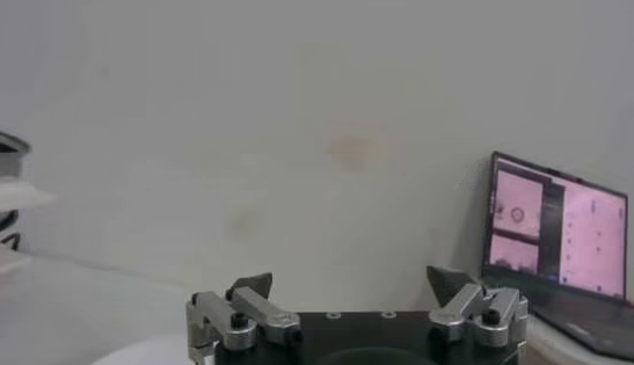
Point (74, 228) has a depth from the camera of 67.7 cm.
The Euclidean distance from point (74, 228) to point (11, 99) measures 23.4 cm.
The range offset of point (502, 269) beyond point (150, 319) is 15.1 cm.
Point (505, 133) is at a depth of 80.0 cm.
The camera sees point (135, 184) at a depth of 68.7 cm.
The z-distance from the camera to point (11, 99) is 64.7 cm.
